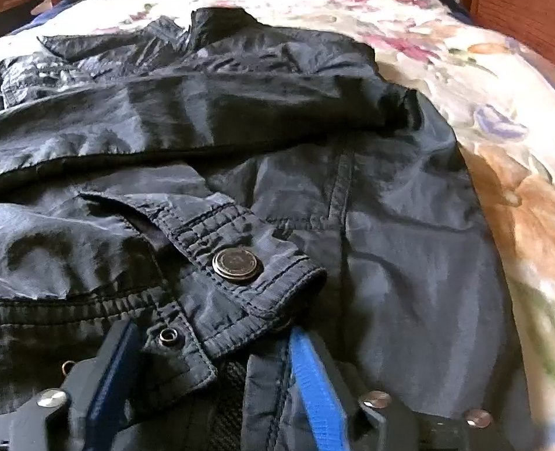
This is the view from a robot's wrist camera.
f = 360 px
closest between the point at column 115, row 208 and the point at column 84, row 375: The point at column 84, row 375.
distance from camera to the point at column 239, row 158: 20.4 centimetres.
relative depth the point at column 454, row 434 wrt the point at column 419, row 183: -12.9 centimetres.
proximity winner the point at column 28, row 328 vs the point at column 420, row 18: The point at column 28, row 328.
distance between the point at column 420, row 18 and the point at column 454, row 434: 89.8 centimetres.
